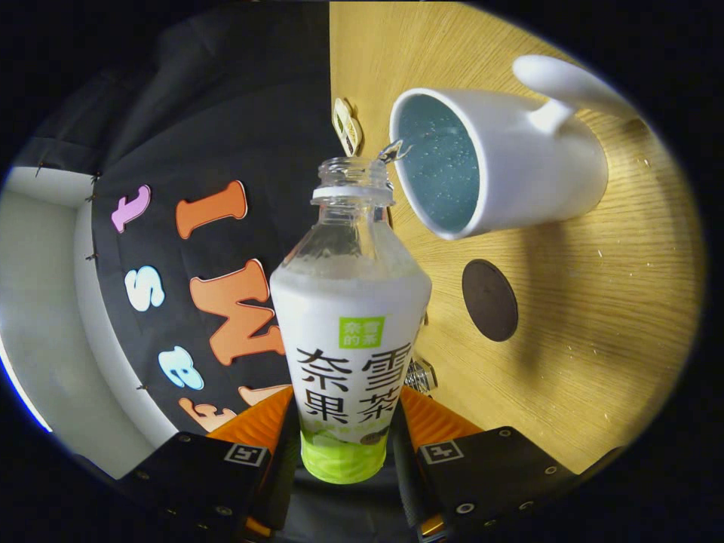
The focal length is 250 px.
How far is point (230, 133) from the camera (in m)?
0.74
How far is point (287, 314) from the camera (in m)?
0.08
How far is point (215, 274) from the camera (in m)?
0.77
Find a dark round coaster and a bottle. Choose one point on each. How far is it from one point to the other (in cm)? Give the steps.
Dark round coaster: at (487, 291), depth ≈ 28.4 cm
Bottle: at (350, 285), depth ≈ 7.4 cm
Difference in the image plane ≈ 18.5 cm
Depth difference = 28.4 - 7.4 = 21.0 cm
Total distance = sqrt(difference in the image plane^2 + depth difference^2) = sqrt(18.5^2 + 21.0^2) = 28.0 cm
